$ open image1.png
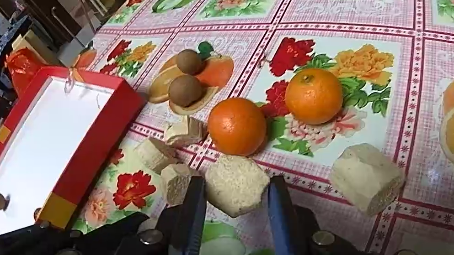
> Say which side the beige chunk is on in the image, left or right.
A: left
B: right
B
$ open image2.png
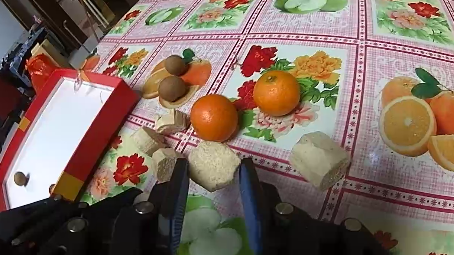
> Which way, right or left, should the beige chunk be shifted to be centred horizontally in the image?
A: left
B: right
A
